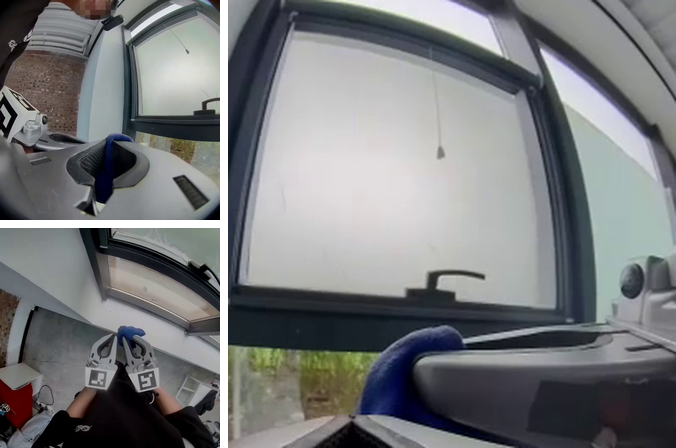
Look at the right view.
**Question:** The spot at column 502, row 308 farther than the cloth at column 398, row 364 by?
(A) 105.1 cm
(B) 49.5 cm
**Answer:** (B)

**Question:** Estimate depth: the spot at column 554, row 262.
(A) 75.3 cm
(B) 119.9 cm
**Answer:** (A)

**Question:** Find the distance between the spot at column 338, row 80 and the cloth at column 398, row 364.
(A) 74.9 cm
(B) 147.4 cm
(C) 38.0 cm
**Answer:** (A)

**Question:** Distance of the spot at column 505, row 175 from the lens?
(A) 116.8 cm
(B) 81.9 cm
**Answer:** (B)

